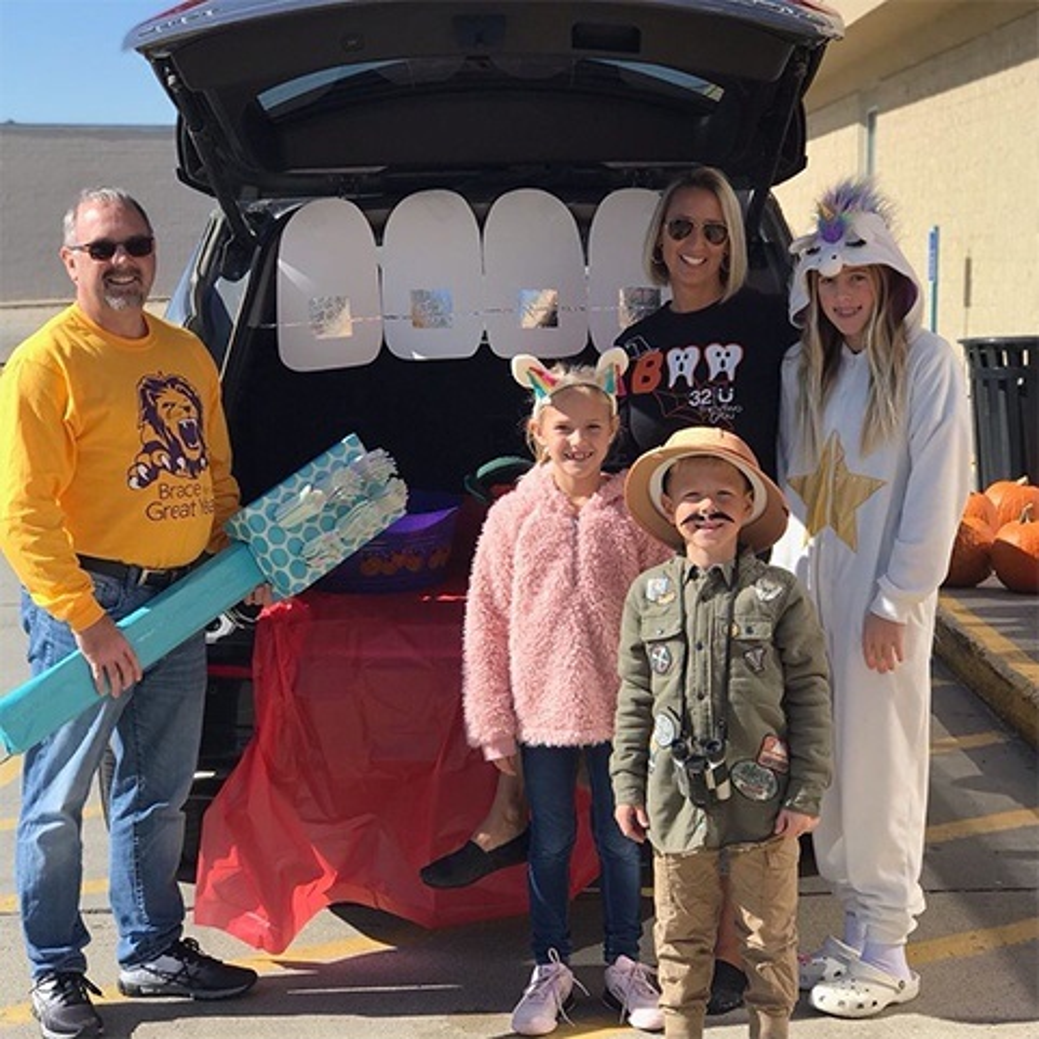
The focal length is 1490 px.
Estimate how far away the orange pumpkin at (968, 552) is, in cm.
692.2
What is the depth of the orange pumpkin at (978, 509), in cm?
707.4
